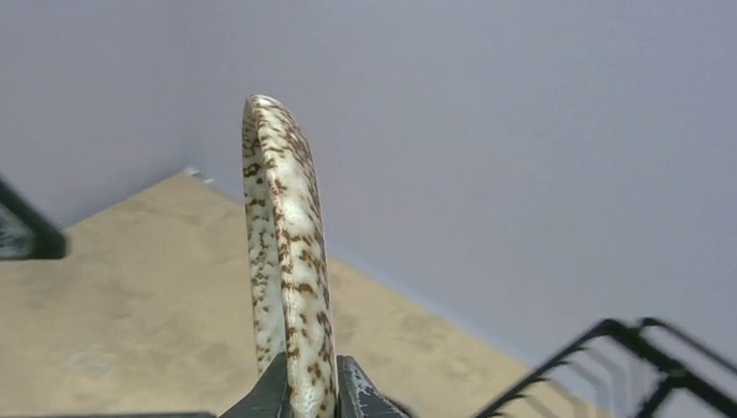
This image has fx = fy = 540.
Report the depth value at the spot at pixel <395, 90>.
Around 25.3 inches
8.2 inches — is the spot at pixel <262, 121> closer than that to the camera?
Yes
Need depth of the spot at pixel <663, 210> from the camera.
Around 20.9 inches
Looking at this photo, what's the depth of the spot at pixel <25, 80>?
Around 25.8 inches
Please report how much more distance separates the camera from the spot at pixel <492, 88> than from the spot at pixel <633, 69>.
Around 3.2 inches
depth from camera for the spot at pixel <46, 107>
Around 27.2 inches
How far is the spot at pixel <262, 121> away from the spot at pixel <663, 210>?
Around 19.4 inches
